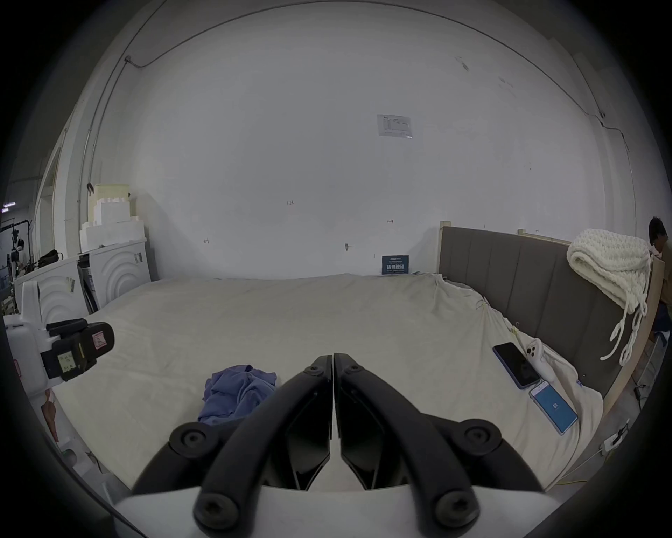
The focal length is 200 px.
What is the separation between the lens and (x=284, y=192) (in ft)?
3.703

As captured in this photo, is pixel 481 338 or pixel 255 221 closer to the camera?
pixel 481 338

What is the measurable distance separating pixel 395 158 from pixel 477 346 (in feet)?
3.598

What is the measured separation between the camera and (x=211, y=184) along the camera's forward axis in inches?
43.63

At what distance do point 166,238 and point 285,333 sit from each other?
1.414 meters

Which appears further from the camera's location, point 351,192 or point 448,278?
point 351,192

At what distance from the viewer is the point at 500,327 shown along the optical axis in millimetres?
468

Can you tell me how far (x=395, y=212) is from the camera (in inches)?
45.33

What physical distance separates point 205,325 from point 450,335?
80.4 centimetres

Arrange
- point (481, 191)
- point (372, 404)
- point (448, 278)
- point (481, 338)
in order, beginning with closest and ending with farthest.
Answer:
1. point (372, 404)
2. point (481, 338)
3. point (448, 278)
4. point (481, 191)

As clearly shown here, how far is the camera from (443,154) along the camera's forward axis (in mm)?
1045

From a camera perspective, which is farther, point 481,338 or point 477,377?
point 481,338

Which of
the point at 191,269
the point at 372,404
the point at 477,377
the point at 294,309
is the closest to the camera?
the point at 372,404

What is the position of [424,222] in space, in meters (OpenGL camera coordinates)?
(0.552, 0.297, -1.159)

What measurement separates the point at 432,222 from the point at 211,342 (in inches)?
51.03

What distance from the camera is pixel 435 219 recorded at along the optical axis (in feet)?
3.779

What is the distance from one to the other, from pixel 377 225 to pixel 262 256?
74.9 centimetres

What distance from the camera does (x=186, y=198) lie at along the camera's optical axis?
1.126 m

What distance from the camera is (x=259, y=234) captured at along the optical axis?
119.0cm

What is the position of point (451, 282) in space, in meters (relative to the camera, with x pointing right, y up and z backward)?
(0.588, -0.065, -0.909)

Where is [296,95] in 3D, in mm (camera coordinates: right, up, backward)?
(-258, 1137, -961)

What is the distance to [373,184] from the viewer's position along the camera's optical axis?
1114 mm

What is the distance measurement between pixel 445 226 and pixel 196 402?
53.21 inches
